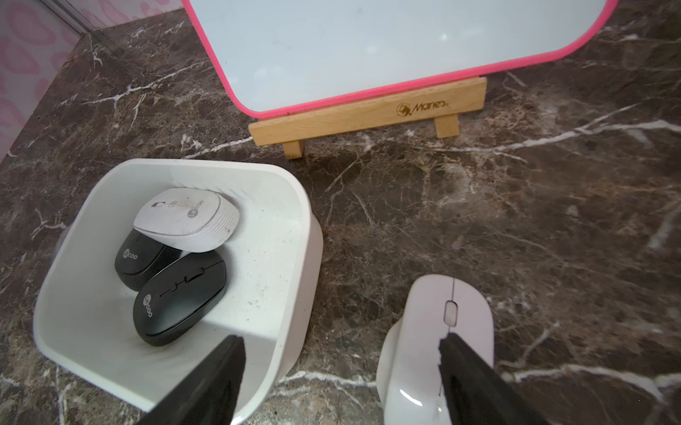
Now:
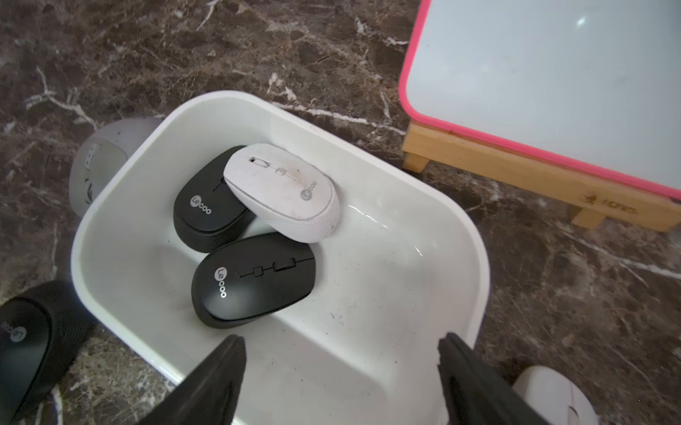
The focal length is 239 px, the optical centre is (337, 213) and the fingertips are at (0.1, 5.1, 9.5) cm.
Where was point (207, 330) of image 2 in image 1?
[157, 351]
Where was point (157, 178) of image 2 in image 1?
[93, 247]
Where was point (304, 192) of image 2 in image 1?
[190, 212]
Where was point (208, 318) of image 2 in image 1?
[149, 339]
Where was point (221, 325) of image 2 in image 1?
[160, 341]
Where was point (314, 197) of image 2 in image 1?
[200, 212]
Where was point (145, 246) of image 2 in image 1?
[102, 304]
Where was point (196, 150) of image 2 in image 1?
[123, 215]
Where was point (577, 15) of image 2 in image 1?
out of view
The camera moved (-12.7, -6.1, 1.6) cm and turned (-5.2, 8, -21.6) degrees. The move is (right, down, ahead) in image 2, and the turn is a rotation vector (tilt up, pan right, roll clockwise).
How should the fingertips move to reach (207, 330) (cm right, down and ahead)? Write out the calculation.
Same point in image 1: (157, 351)
Lens distortion: small
Corrected for the turn = (157, 351) rotated by (5.2, -8, 21.6) degrees = (66, 252)
Disparity in x = 66 - 207 = -141 px
Pixels from centre = 66 - 337 = -271 px
Depth = (focal length * move right - pixels from centre * move ahead) / disparity = (239 * (-12.7) - (-271) * 1.6) / (-141) = (-3035.3 - (-433.6)) / (-141) = -2601.7 / (-141) = 18.5 cm
Right of the camera ~ -10.1 cm
Down from the camera ~ 8.5 cm
Offset = (right, down, depth) - fingertips = (-10.1, 8.5, 18.5) - (0.1, 5.1, 9.5) = (-10.2, 3.4, 9.0) cm
Between the fingers? no
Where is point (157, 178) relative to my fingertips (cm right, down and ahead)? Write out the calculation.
Same point in image 1: (93, 247)
Lens distortion: small
Corrected for the turn = (93, 247) rotated by (5.2, -8, 21.6) degrees = (21, 113)
Disparity in x = 21 - 157 = -136 px
Pixels from centre = 21 - 337 = -316 px
Depth = (focal length * move right - pixels from centre * move ahead) / disparity = (239 * (-12.7) - (-316) * 1.6) / (-136) = (-3035.3 - (-505.6)) / (-136) = -2529.7 / (-136) = 18.6 cm
Right of the camera ~ -14.1 cm
Down from the camera ~ -2.5 cm
Offset = (right, down, depth) - fingertips = (-14.1, -2.5, 18.6) - (0.1, 5.1, 9.5) = (-14.2, -7.6, 9.1) cm
Between the fingers? no
